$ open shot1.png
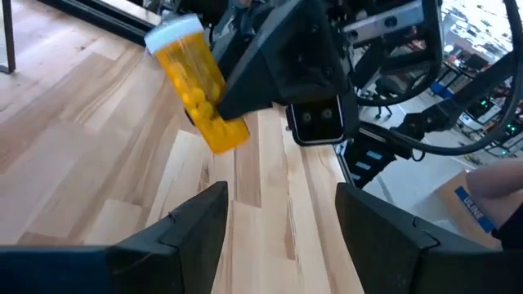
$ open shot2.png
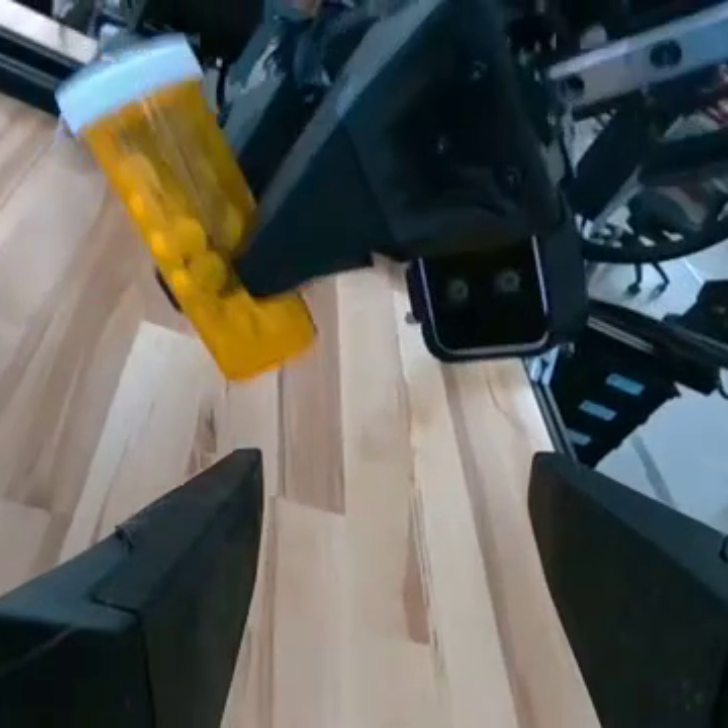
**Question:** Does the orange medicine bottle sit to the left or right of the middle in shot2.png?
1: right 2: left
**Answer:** 2

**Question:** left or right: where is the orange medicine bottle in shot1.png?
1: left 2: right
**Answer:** 1

